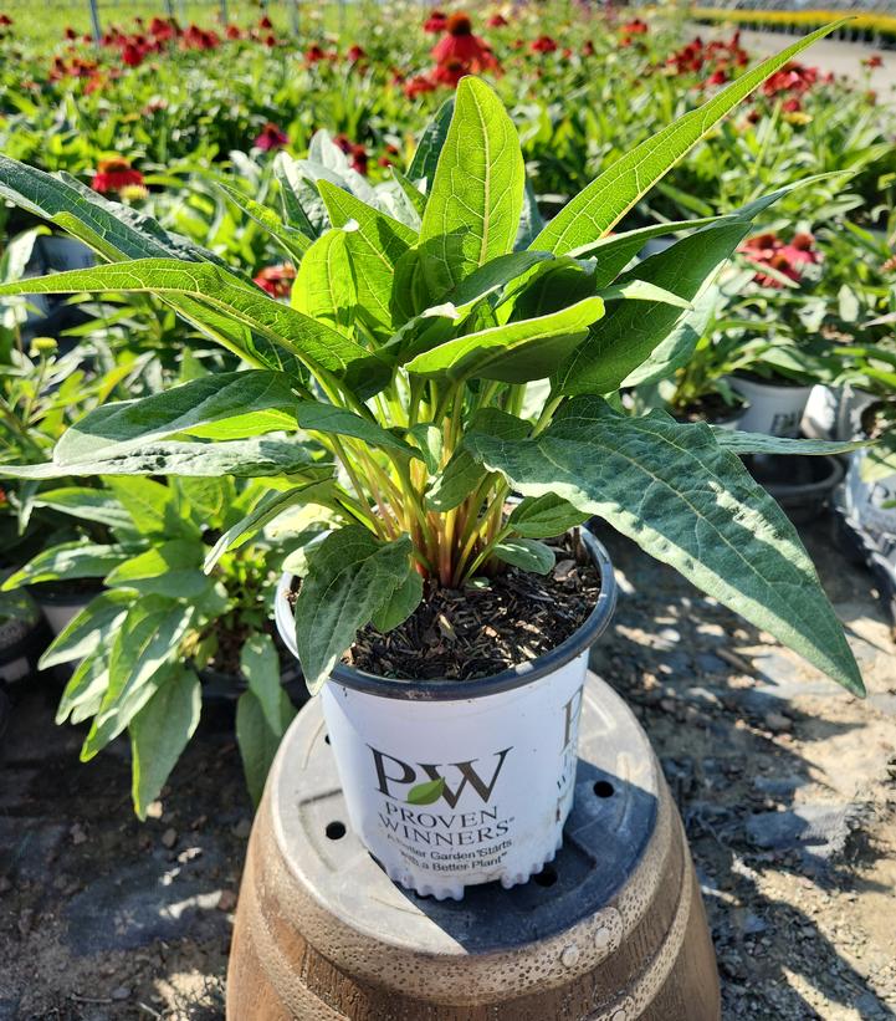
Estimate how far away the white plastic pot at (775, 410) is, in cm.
241.6
